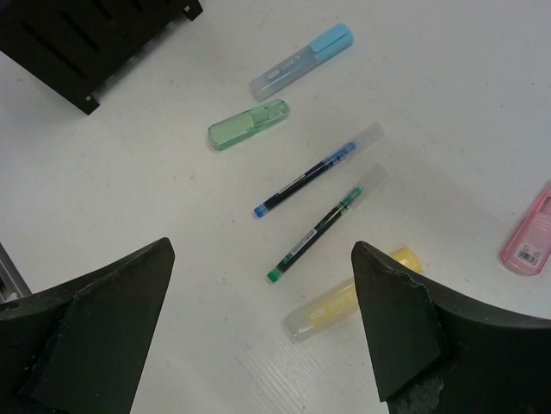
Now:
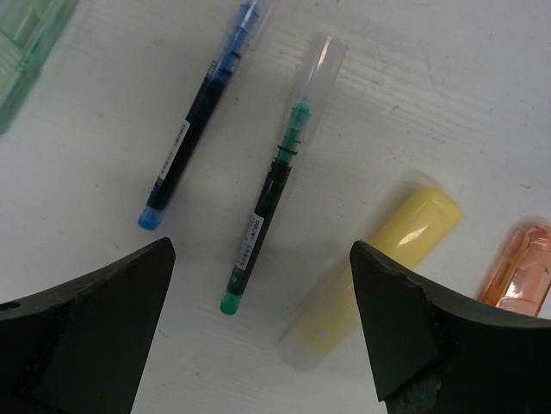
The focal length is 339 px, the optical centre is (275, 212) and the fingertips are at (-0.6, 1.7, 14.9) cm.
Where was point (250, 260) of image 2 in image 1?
[300, 251]
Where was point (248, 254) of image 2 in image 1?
[299, 247]
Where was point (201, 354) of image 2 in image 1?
[237, 304]
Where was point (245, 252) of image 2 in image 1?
[299, 246]
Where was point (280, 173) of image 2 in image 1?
[335, 214]
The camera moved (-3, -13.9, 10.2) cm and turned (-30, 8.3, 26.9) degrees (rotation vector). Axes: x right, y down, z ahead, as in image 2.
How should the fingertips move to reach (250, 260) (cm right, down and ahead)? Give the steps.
In image 1: (300, 251)
Lens distortion: small
Corrected for the turn = (300, 251) rotated by (30, -8.3, -26.9) degrees = (223, 67)
Disparity in y = 67 − 260 = -193 px
Pixels from centre = 67 − 212 = -145 px
Depth = (focal length × move down − pixels from centre × move ahead) / disparity = (339 × (-13.9) − (-145) × 10.2) / (-193) = (-4712.1 − (-1479)) / (-193) = -3233.1 / (-193) = 16.8 cm
Right of the camera = (x − centre x) × depth / focal length = (250 − 275) × 16.8 / 339 = -1.2 cm
Down from the camera = (y − centre y) × depth / focal length = (260 − 212) × 16.8 / 339 = 2.4 cm
From the fingertips = (right, down, depth) − fingertips = (-1.2, 2.4, 16.8) − (-0.6, 1.7, 14.9) = (-0.6, 0.7, 1.9) cm
Between the fingers? no
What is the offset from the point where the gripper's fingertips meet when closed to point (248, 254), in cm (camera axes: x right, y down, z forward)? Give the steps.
In image 1: (299, 247)
Lens distortion: small
Corrected for the turn = (299, 247) rotated by (30, -8.3, -26.9) degrees = (220, 63)
Disparity in y = 63 − 254 = -191 px
Pixels from centre = 63 − 212 = -149 px
Depth = (focal length × move down − pixels from centre × move ahead) / disparity = (339 × (-13.9) − (-149) × 10.2) / (-191) = (-4712.1 − (-1519.8)) / (-191) = -3192.3 / (-191) = 16.7 cm
Right of the camera = (x − centre x) × depth / focal length = (248 − 275) × 16.7 / 339 = -1.3 cm
Down from the camera = (y − centre y) × depth / focal length = (254 − 212) × 16.7 / 339 = 2.1 cm
From the fingertips = (right, down, depth) − fingertips = (-1.3, 2.1, 16.7) − (-0.6, 1.7, 14.9) = (-0.7, 0.4, 1.8) cm
Between the fingers? maybe
